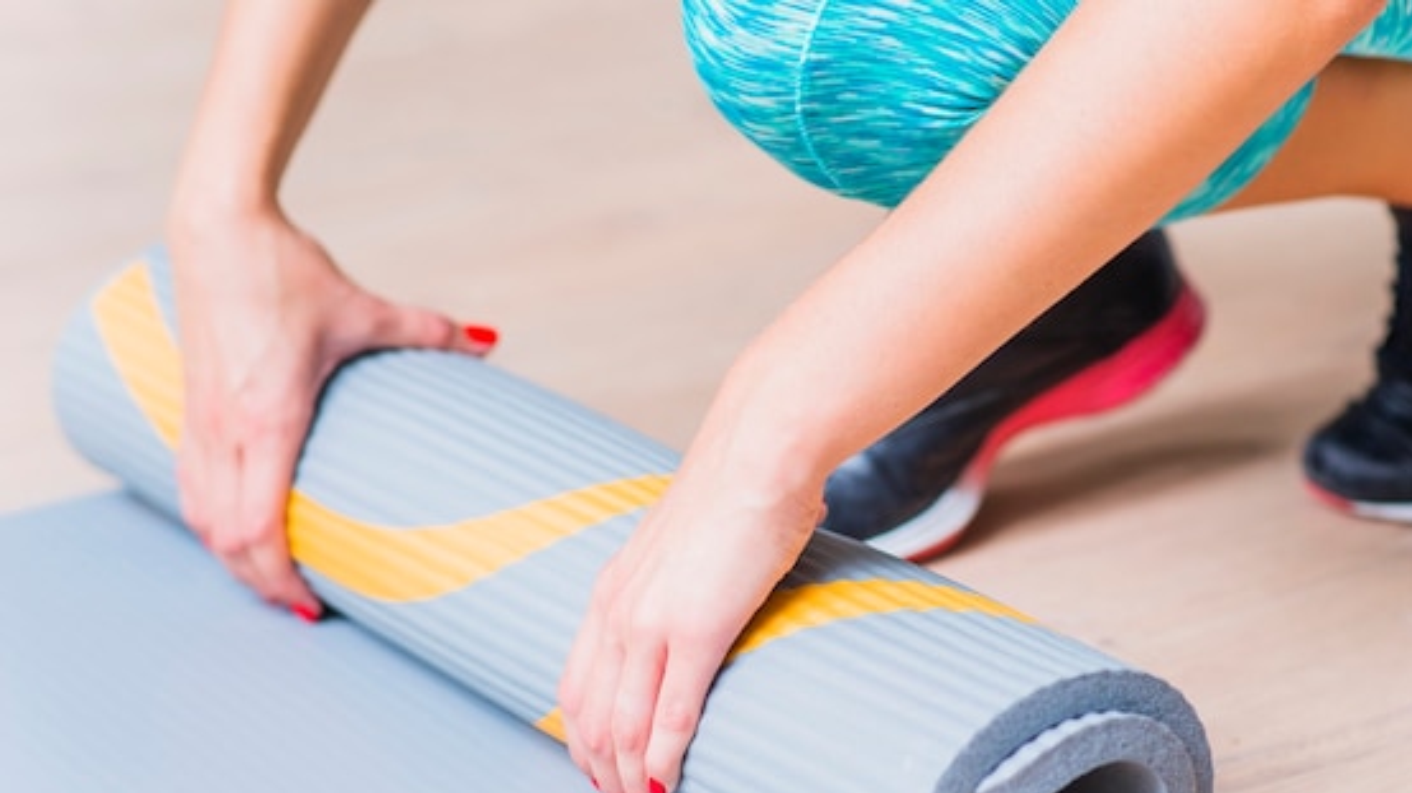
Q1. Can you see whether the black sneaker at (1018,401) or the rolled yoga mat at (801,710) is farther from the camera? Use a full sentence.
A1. Depth comparison of the black sneaker at (1018,401) and the rolled yoga mat at (801,710): the farther is the black sneaker.

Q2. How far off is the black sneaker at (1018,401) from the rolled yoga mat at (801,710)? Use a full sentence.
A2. Measured in 3D, the distance from the rolled yoga mat at (801,710) to the black sneaker at (1018,401) is 43 cm.

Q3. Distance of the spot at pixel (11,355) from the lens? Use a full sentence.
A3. The z-distance from the camera to the spot at pixel (11,355) is 199 cm.

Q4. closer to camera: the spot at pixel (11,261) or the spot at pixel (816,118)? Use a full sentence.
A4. Of the spot at pixel (11,261) and the spot at pixel (816,118), the one in front from the camera's view is the spot at pixel (816,118).

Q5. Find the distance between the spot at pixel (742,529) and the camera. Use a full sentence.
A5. The distance from the camera to the spot at pixel (742,529) comes out to 132 cm.

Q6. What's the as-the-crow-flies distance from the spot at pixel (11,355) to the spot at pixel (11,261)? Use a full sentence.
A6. Going straight from the spot at pixel (11,355) to the spot at pixel (11,261) covers 17 cm.

